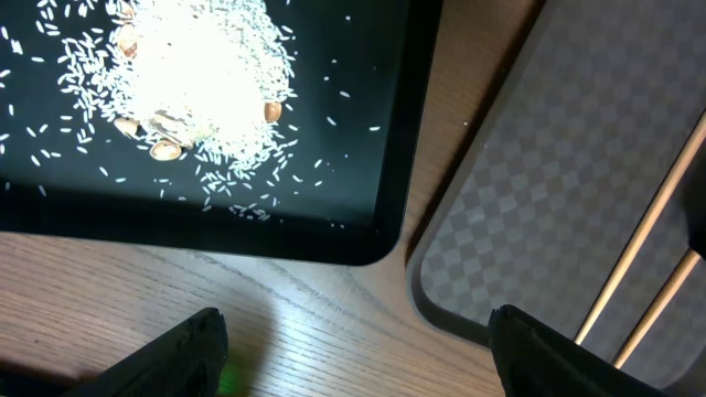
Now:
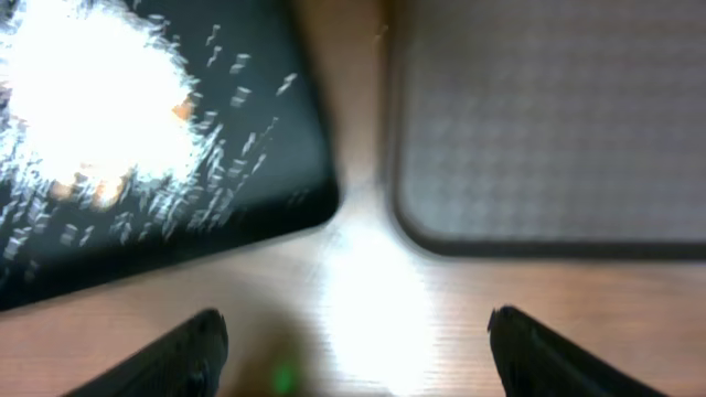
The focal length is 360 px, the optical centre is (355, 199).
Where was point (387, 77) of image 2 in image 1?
[451, 161]
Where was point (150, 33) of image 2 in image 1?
[274, 39]
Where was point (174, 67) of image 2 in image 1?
[281, 76]
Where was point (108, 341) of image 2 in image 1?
[81, 293]
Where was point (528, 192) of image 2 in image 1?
[519, 295]
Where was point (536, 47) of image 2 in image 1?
[569, 186]
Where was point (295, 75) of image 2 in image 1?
[379, 127]
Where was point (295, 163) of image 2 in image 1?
[344, 199]
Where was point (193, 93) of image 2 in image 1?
[285, 103]
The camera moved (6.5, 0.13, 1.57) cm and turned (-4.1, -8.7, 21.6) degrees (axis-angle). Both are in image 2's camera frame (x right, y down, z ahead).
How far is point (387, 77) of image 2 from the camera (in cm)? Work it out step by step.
Match in image 1: (451, 161)
Lens distortion: small
Corrected for the turn = (451, 161) rotated by (4.1, 8.7, -21.6) degrees = (485, 87)
Disparity in x = 485 - 387 = 98 px
Pixels from centre = 485 - 355 = 130 px
Depth = (focal length * move right - pixels from centre * move ahead) / disparity = (360 * 6.5 - 130 * 1.57) / 98 = (2340 - 204.1) / 98 = 2135.9 / 98 = 21.8 cm
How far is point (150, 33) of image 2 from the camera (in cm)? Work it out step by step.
Match in image 1: (274, 39)
Lens distortion: small
Corrected for the turn = (274, 39) rotated by (4.1, 8.7, -21.6) degrees = (270, 45)
Disparity in x = 270 - 150 = 120 px
Pixels from centre = 270 - 355 = -85 px
Depth = (focal length * move right - pixels from centre * move ahead) / disparity = (360 * 6.5 - (-85) * 1.57) / 120 = (2340 - (-133.45)) / 120 = 2473.45 / 120 = 20.6 cm
